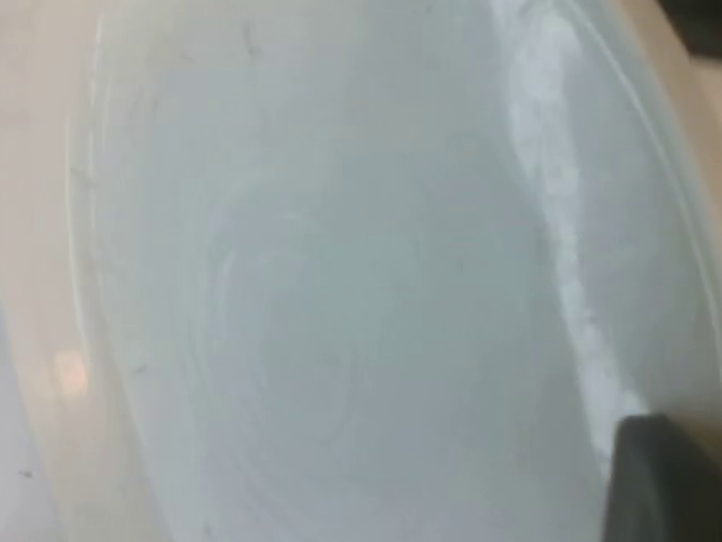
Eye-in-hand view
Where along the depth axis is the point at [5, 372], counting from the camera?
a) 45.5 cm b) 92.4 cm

a) 45.5 cm

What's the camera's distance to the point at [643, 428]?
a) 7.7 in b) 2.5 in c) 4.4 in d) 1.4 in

c) 4.4 in

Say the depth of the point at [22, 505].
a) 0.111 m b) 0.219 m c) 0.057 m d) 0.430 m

d) 0.430 m

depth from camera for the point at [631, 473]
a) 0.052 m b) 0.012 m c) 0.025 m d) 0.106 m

d) 0.106 m

